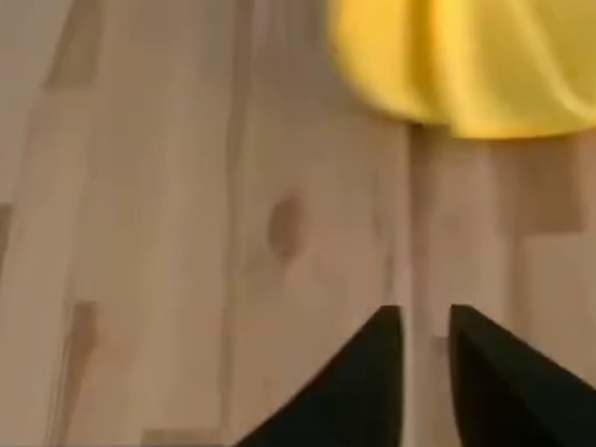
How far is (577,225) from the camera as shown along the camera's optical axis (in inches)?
10.53

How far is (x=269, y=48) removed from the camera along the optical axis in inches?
13.19

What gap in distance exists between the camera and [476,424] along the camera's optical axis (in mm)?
81

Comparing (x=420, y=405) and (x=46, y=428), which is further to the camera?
(x=46, y=428)

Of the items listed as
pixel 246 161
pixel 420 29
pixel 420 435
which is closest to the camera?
pixel 420 435

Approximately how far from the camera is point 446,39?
27.8 cm

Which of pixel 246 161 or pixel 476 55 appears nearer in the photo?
pixel 476 55

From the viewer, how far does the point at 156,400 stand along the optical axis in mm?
290

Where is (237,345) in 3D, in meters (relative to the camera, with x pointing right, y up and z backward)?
(-0.028, -0.060, -0.289)

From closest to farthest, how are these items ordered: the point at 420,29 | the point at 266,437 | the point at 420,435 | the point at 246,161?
the point at 266,437
the point at 420,435
the point at 420,29
the point at 246,161

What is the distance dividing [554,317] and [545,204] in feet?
0.19

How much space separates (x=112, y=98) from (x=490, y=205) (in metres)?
0.22

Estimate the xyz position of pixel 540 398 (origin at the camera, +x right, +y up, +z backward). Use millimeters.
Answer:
(29, -21, -64)

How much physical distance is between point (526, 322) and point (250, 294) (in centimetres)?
13.6

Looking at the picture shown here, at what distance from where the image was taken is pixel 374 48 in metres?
0.28

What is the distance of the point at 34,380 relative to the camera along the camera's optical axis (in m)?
0.31

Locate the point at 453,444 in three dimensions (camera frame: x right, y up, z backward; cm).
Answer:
(7.1, -10.1, -25.3)

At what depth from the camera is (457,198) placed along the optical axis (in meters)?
0.28

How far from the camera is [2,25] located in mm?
380

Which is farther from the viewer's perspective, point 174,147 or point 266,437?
point 174,147

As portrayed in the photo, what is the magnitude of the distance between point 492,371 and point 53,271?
293 mm

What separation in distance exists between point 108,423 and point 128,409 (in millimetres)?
11

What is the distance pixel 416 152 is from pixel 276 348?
0.402 feet
